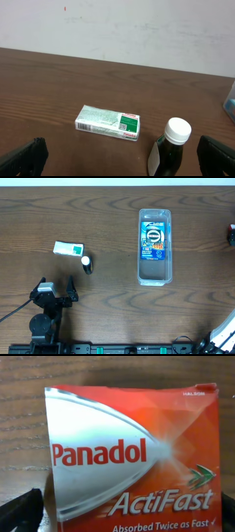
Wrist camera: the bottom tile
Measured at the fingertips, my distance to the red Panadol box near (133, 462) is 3.7 cm.
